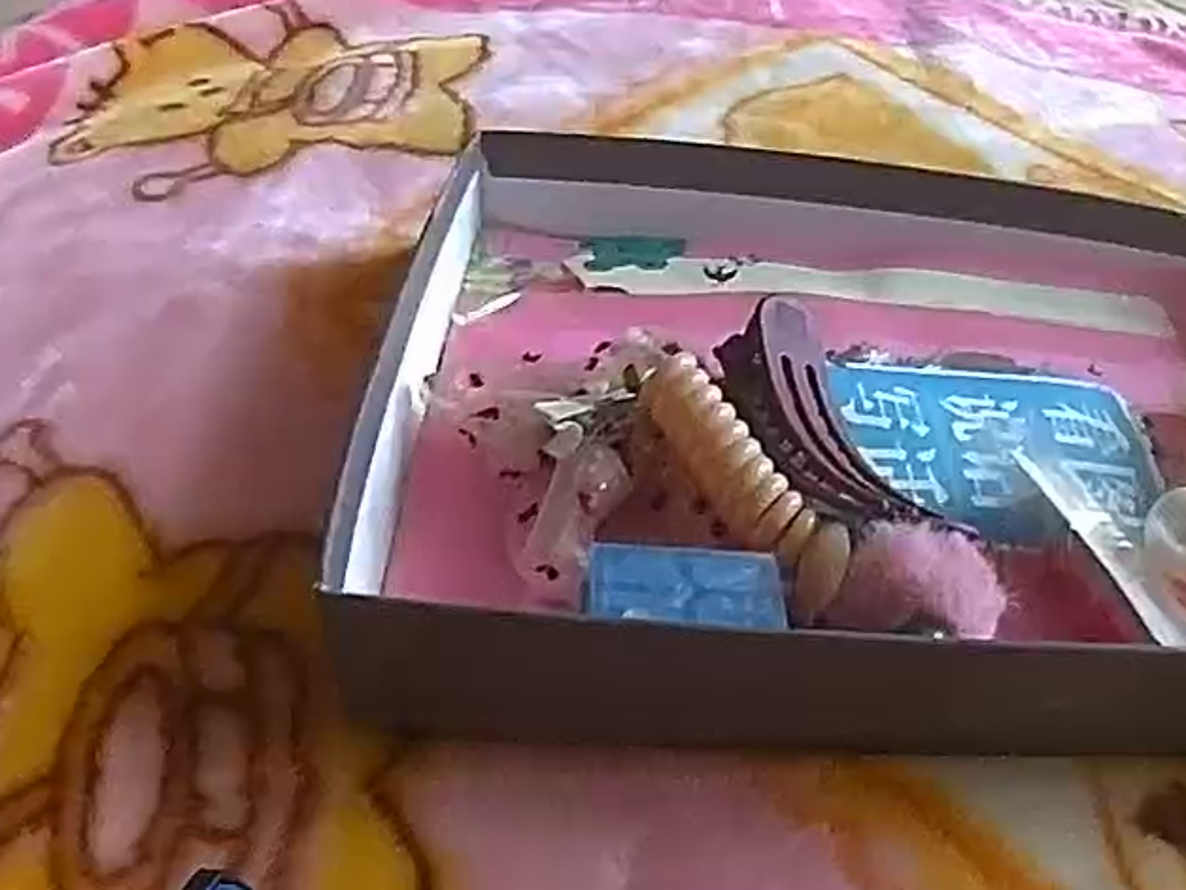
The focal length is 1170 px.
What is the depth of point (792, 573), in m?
0.265
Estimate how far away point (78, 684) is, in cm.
23.3
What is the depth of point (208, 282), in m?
0.356
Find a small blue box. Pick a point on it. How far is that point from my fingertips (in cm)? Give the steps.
Where the fingertips would meet: at (730, 873), depth: about 13.1 cm
Small blue box: at (635, 579), depth: about 24.7 cm
Forward = object depth - fingertip depth = 24.7 - 13.1 = 11.6 cm
Right of the fingertips: about -2.0 cm
Down from the fingertips: about -3.3 cm
Distance = sqrt(forward^2 + right^2 + down^2) = sqrt(11.6^2 + (-2.0)^2 + (-3.3)^2) = 12.2 cm
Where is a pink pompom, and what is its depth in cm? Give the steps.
Pixel: (918, 579)
Edge pixels: (846, 574), (1003, 585)
Span in pixels = sqrt((1003 - 846)^2 + (585 - 574)^2) = 157 px
Actual span: about 3.5 cm
Distance = focal length * actual span / span in pixels = 1170 * 3.5 / 157 = 26.1 cm
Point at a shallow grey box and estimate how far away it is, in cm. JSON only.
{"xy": [414, 664], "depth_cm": 22.6}
